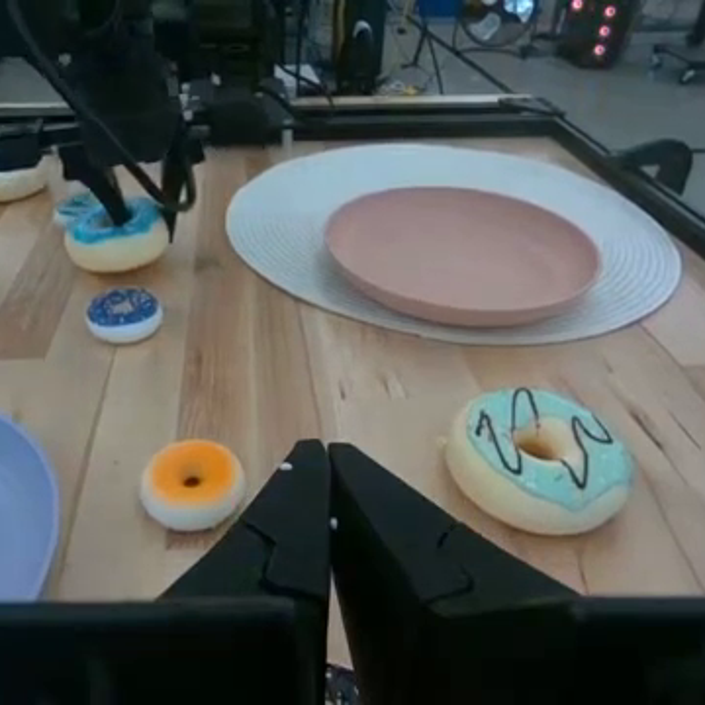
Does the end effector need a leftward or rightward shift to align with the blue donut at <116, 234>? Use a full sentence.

The lateral correction needed for the blue donut at <116, 234> is to the left.

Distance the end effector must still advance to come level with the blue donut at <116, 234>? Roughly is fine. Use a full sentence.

For the fingertips to be even with the blue donut at <116, 234>, the arm must advance 15 inches.

